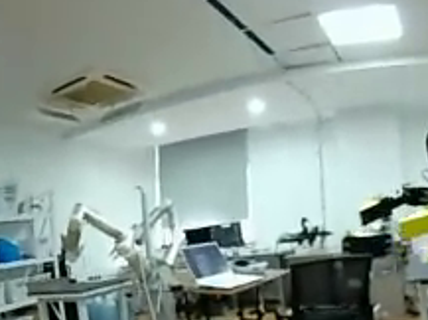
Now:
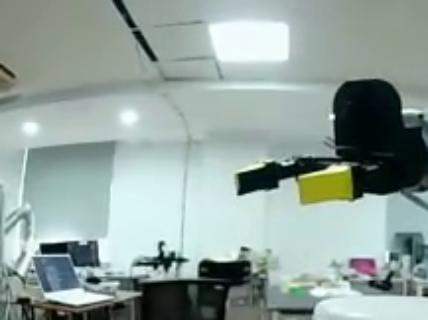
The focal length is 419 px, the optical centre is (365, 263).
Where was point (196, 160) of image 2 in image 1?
[328, 137]
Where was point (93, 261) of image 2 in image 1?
[238, 241]
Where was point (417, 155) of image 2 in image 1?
out of view
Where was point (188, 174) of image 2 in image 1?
[322, 151]
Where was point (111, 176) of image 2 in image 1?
[246, 161]
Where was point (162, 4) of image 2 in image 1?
[266, 5]
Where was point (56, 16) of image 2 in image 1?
[164, 31]
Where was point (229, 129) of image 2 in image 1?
[357, 105]
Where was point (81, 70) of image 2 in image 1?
[201, 71]
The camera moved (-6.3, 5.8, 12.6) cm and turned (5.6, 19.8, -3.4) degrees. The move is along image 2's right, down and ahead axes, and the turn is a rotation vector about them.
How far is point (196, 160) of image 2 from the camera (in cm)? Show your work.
In image 1: (328, 137)
Lens distortion: too large to triangulate
Estimated depth ≈ 393.0 cm
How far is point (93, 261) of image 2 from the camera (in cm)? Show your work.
In image 1: (238, 241)
Lens distortion: too large to triangulate
Estimated depth ≈ 364.7 cm
